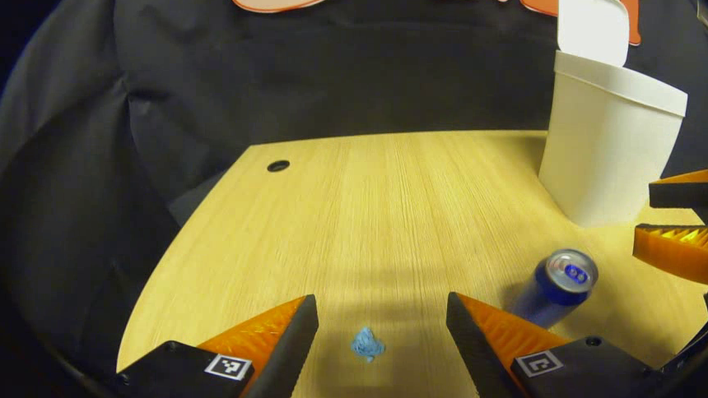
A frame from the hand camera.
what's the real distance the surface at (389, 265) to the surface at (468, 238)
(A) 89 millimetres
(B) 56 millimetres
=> (A) 89 millimetres
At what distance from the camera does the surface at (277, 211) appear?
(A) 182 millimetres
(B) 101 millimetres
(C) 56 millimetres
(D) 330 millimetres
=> (D) 330 millimetres
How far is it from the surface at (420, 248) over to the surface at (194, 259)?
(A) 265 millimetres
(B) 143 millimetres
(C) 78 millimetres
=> (A) 265 millimetres
